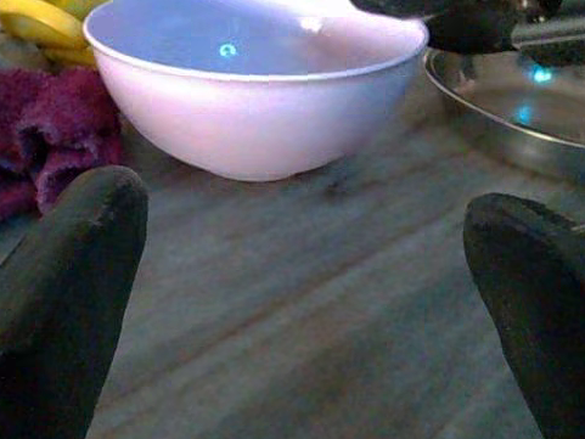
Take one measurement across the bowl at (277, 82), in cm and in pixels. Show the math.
True size ≈ 11.7 cm
Opposite edges: (105, 82), (410, 82)
Size in the image = 410 − 105 = 305 px
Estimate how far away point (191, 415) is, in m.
0.118
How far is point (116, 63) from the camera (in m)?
0.175
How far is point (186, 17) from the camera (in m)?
0.260
